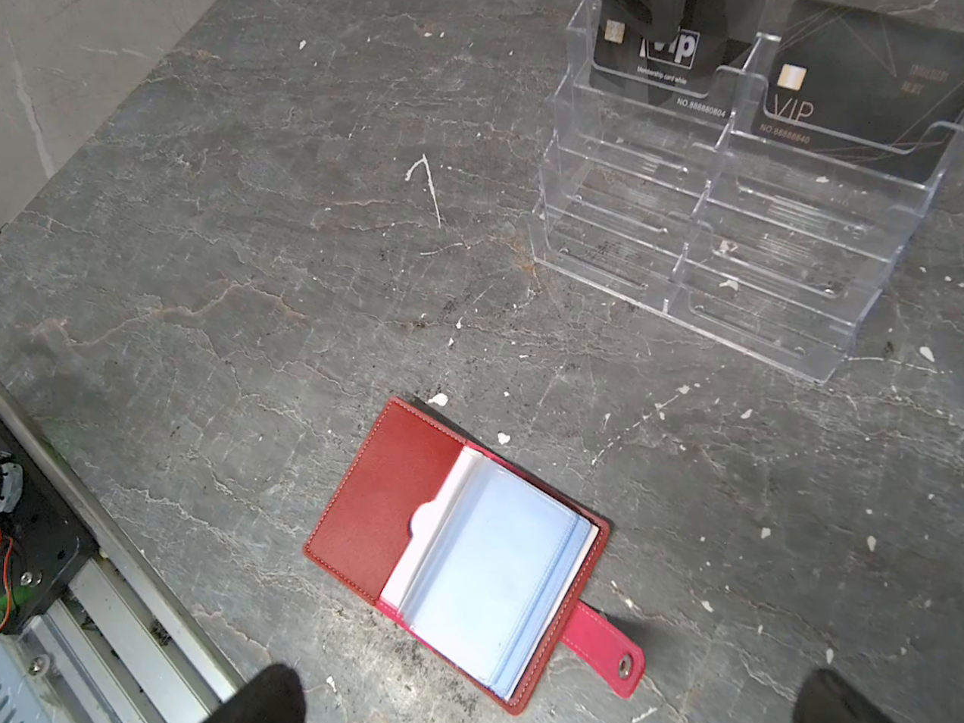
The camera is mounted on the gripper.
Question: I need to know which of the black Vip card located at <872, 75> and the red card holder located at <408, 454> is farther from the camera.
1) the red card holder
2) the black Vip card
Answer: 1

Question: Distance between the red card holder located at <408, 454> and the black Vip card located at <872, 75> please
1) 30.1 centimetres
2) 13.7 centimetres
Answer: 1

